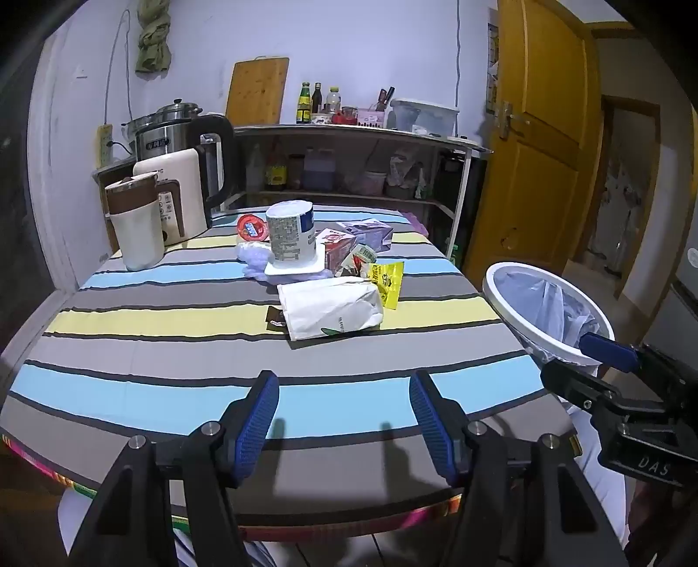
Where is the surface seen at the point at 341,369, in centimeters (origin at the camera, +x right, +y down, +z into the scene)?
(-0.3, 5.0, 20.5)

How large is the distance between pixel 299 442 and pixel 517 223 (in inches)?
54.34

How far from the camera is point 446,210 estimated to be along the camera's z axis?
1.14 metres

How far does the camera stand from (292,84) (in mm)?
1020

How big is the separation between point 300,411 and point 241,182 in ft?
4.20

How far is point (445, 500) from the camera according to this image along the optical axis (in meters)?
0.12

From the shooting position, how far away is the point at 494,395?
0.19 metres

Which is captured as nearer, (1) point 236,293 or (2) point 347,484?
(2) point 347,484

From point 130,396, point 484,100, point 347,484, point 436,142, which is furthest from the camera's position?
point 484,100

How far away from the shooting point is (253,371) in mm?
194

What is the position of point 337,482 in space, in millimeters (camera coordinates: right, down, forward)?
(-5, 102, 129)

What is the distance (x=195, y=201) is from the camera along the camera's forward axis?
38.7 centimetres

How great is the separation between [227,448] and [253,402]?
0.02m

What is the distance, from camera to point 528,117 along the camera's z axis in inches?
30.28

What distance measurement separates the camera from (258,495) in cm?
11.7

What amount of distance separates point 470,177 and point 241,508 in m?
1.48

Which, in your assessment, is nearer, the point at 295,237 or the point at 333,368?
the point at 333,368

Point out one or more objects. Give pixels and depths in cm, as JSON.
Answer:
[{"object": "polished metal kettle", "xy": [162, 140], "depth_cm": 29.5}]
